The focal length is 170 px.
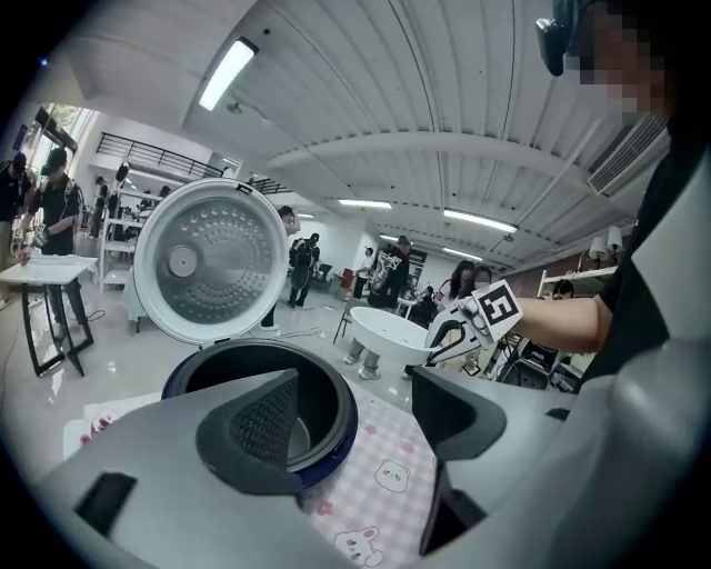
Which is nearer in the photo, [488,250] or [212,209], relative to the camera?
[212,209]

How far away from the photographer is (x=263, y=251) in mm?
305

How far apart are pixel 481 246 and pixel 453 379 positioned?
5629 millimetres

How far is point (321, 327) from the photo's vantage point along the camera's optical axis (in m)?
2.880

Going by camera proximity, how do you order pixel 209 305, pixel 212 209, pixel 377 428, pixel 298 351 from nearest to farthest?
1. pixel 212 209
2. pixel 209 305
3. pixel 298 351
4. pixel 377 428

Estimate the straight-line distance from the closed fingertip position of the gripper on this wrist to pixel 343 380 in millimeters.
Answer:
187

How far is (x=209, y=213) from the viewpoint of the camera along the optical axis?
19.1 cm

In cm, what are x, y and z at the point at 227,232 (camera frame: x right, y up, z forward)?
(-20.3, 8.8, 22.7)

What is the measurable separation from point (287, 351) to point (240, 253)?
0.198m

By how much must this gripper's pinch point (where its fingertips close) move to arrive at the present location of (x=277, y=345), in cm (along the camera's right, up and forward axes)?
(-15.4, -5.6, 18.8)

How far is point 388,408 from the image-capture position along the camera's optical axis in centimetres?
48.9

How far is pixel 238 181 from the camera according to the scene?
7.95 inches

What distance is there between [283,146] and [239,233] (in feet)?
10.905

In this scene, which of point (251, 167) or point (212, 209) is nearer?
point (212, 209)

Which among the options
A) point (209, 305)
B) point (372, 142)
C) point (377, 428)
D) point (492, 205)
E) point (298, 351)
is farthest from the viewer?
point (492, 205)

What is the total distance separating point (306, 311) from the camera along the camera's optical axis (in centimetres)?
334.5

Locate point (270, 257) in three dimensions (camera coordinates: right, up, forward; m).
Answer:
(-0.170, 0.062, 0.322)

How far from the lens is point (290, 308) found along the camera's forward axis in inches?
128.10

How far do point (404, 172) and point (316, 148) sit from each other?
4.864 ft

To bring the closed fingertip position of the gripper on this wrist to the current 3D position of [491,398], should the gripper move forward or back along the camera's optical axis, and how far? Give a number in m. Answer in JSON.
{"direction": "back", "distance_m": 0.066}

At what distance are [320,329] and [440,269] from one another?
12.771 feet

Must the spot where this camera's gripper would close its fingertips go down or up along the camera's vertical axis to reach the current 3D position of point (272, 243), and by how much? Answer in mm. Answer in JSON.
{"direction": "up", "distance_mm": 141}

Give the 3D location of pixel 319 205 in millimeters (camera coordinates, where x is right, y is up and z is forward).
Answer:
(-927, 2234, 4237)

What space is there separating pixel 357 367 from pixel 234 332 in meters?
2.020

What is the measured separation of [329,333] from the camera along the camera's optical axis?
2713 mm

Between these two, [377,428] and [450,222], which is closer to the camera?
[377,428]

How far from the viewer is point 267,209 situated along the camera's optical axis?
266 millimetres
